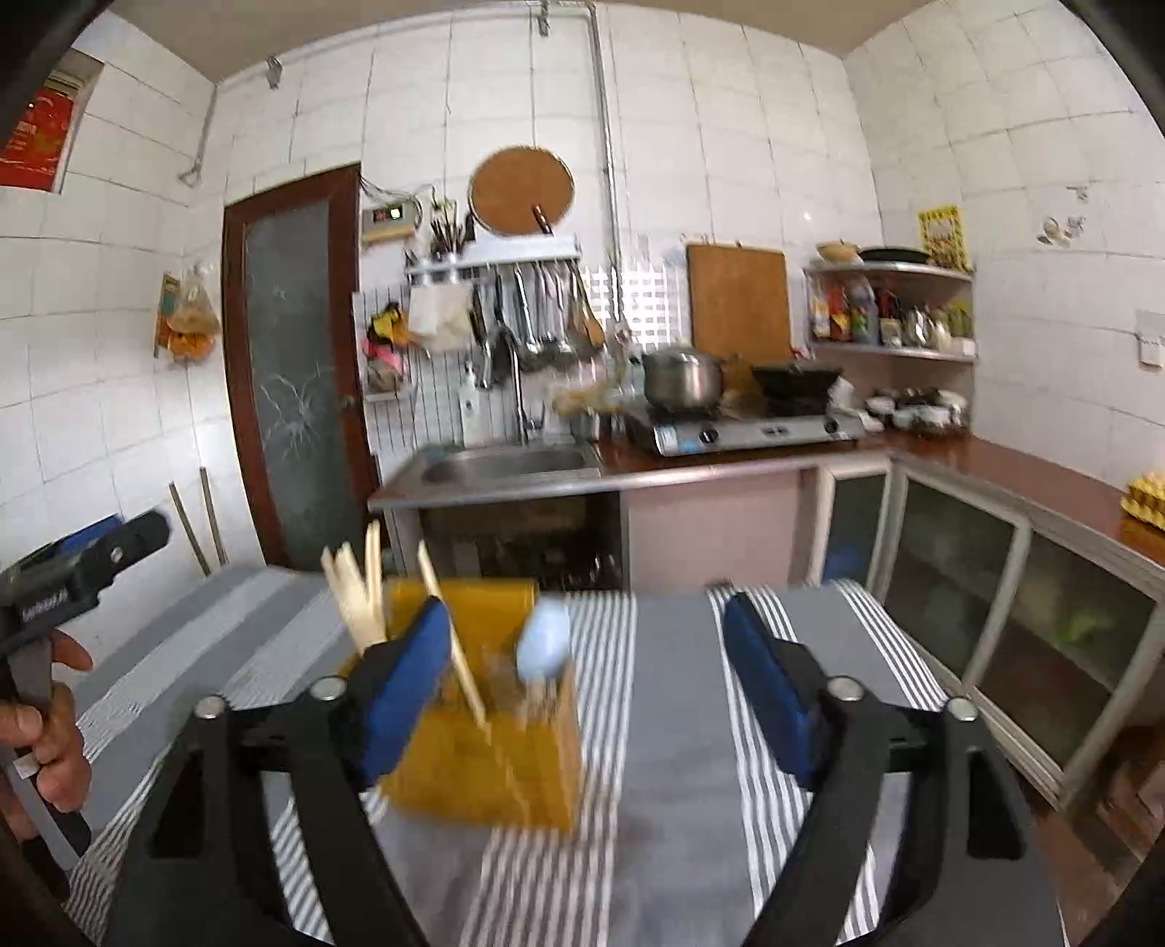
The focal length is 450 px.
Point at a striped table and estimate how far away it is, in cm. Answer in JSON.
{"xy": [669, 728], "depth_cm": 33.1}
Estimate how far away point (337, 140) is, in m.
1.134
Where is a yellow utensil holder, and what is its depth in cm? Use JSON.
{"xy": [488, 757], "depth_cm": 21.4}
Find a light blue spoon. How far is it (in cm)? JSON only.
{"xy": [545, 642], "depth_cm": 26.2}
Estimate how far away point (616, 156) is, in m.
1.315
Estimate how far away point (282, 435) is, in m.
1.448
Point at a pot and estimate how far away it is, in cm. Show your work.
Position in the image: (680, 379)
Edge pixels: (645, 381), (722, 376)
Size in pixels = sqrt((722 - 645)^2 + (381 - 376)^2) = 77 px
Physical size: about 22.0 cm
Depth = focal length * physical size / size in pixels = 450 * 22.0 / 77 = 128.6 cm
